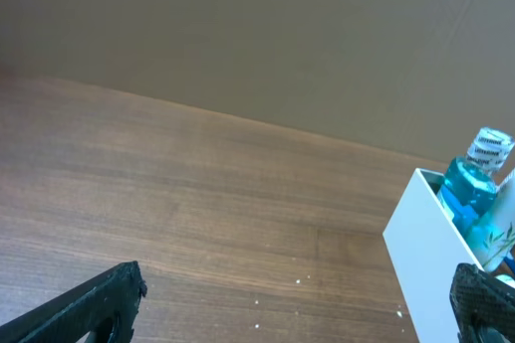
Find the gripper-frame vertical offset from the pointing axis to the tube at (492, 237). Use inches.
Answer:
5.2in down
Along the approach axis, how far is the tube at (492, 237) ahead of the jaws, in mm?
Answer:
About 184mm
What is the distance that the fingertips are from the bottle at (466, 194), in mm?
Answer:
About 269mm
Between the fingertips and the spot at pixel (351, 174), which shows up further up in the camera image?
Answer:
The spot at pixel (351, 174)
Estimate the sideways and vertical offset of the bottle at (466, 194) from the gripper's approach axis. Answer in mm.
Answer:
163mm to the right, then 89mm down
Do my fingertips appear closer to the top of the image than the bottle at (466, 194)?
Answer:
No
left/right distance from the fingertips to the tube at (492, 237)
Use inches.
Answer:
7.6in to the right
